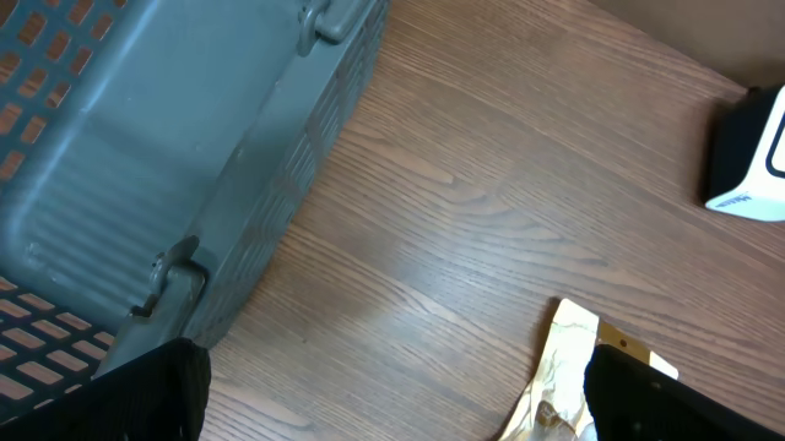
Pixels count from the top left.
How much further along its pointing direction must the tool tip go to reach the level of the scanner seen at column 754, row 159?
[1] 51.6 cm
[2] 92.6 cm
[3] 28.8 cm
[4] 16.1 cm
3
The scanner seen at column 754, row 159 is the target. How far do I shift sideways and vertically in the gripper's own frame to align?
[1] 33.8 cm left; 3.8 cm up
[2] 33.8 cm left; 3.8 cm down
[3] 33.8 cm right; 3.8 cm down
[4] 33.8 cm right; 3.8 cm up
3
